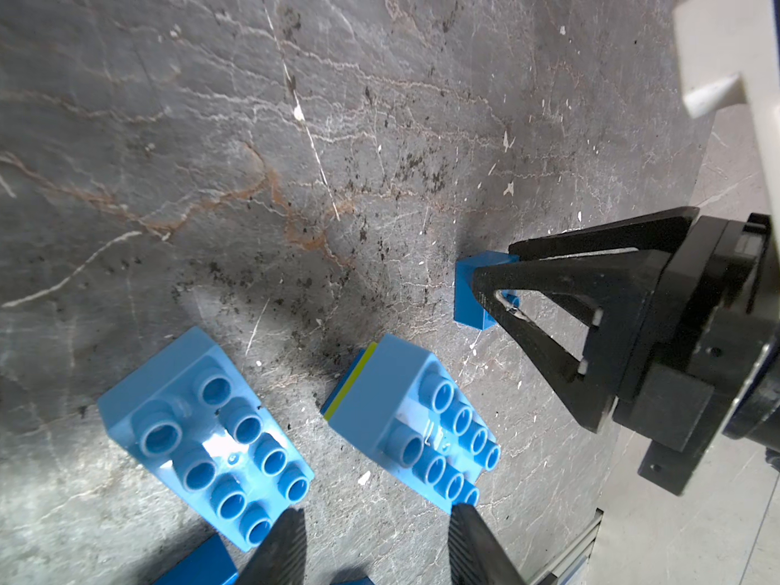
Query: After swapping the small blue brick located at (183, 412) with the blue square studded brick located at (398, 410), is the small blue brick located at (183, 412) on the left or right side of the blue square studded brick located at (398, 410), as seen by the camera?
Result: right
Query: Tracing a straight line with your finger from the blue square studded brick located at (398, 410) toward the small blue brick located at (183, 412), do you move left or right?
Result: left
